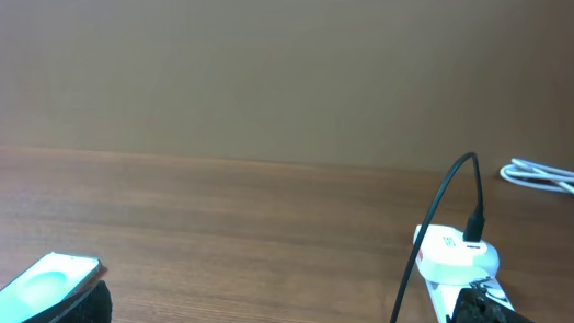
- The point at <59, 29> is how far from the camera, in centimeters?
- 58.9 centimeters
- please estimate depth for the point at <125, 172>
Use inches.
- 23.2 inches
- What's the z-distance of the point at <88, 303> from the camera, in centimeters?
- 8.2 centimeters
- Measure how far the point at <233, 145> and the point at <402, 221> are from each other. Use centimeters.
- 32.4 centimeters
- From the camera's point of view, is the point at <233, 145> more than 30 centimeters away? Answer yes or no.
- Yes
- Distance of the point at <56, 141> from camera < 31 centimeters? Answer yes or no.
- No
